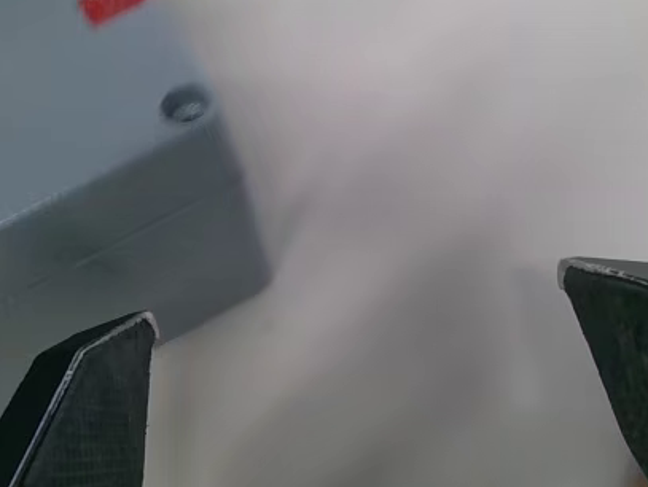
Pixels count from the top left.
How far away does the point at [282, 398] sit from the point where this was shot (cm)? -> 12.2
Please tell me the depth of the point at [51, 392] as seen from the camera. Measure in cm. -> 7.2
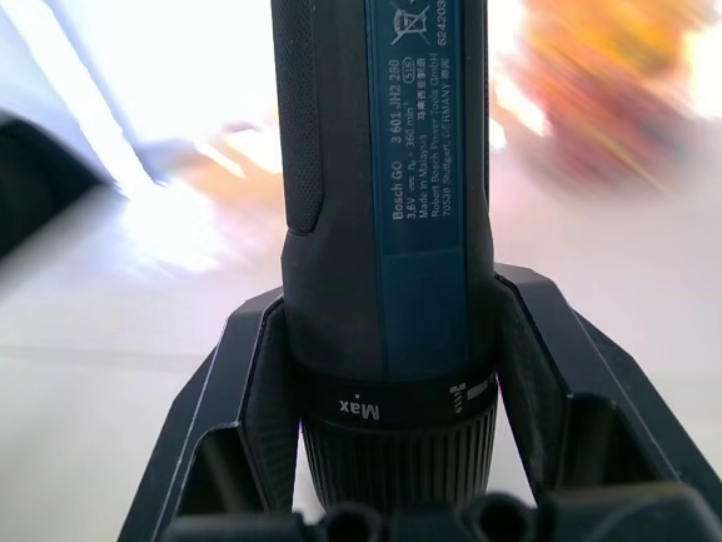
How far away does the point at [317, 409] sit from the point where this was shot (cm)? -> 8.2
Please tell me the depth of the point at [367, 187] as seen from the camera. Measure in cm. -> 6.8
